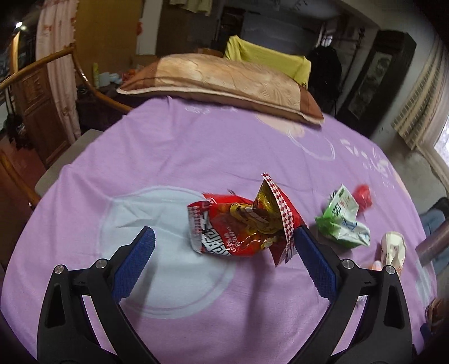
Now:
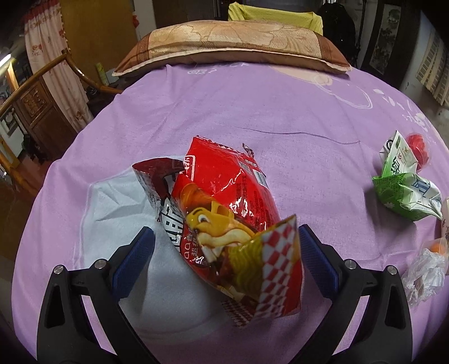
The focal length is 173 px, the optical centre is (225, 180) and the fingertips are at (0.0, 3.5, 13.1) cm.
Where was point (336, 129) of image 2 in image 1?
[296, 179]
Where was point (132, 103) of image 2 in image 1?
[140, 131]
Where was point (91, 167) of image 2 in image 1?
[108, 182]
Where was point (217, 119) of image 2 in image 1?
[209, 163]
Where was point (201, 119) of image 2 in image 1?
[197, 160]
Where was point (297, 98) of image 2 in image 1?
[271, 150]
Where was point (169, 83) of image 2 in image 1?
[170, 117]
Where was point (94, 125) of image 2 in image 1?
[105, 141]
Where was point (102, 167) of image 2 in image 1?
[117, 184]
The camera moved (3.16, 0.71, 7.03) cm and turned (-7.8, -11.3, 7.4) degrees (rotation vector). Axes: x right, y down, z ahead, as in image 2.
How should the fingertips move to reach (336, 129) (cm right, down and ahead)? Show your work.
Match in image 1: (296, 179)
Lens distortion: too large to triangulate
Depth ≈ 17.9 cm
Right of the camera ≈ 14.1 cm
Down from the camera ≈ -6.4 cm
From the fingertips = (right, down, depth) − fingertips = (14.1, -6.4, 17.9) − (0.0, 3.5, 13.1) = (14.1, -9.9, 4.8) cm
If I closed now, would that point be between the fingertips? no
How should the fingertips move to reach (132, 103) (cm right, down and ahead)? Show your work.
Match in image 1: (140, 131)
Lens distortion: too large to triangulate
Depth ≈ 22.2 cm
Right of the camera ≈ -14.4 cm
Down from the camera ≈ -11.9 cm
From the fingertips = (right, down, depth) − fingertips = (-14.4, -11.9, 22.2) − (0.0, 3.5, 13.1) = (-14.4, -15.4, 9.1) cm
If I closed now, would that point be between the fingertips? no
